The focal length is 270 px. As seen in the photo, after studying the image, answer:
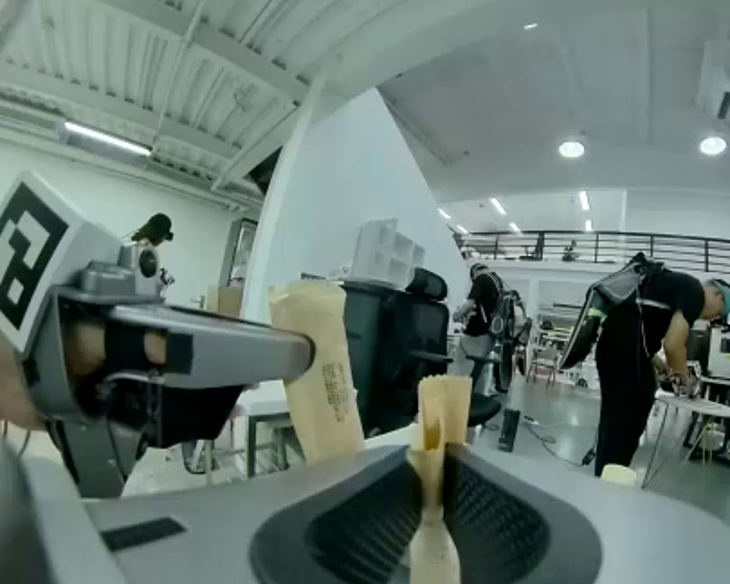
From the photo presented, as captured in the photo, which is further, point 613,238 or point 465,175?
point 465,175

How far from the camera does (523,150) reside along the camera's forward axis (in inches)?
211.60

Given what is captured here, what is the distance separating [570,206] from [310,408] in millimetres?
7884

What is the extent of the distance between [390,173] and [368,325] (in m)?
2.569

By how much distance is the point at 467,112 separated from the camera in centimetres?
520.0

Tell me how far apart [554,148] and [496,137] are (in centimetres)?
138.9

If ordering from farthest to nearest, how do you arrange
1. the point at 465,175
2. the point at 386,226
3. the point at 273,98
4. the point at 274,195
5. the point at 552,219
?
1. the point at 465,175
2. the point at 552,219
3. the point at 386,226
4. the point at 273,98
5. the point at 274,195

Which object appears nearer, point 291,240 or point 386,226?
point 291,240

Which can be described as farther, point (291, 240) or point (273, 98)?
point (273, 98)

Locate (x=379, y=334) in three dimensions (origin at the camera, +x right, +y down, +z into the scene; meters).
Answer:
(0.082, 0.254, 1.630)

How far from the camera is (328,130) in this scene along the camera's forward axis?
1.826 m

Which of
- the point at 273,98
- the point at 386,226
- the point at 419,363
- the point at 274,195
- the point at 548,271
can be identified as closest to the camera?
the point at 419,363

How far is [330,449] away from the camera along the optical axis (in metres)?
0.160

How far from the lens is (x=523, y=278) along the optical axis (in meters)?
5.505

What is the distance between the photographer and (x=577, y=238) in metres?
5.057

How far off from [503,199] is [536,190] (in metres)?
1.030

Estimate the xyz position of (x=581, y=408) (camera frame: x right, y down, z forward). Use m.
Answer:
(2.867, 1.600, 2.689)

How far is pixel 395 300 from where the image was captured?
159.0cm

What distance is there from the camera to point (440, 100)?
16.999ft

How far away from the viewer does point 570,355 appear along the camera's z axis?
1.047 meters

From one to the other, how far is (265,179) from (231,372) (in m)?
4.114

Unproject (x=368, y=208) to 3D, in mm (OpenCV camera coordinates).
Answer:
(21, -1000, 3237)

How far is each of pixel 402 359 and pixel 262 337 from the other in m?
1.434
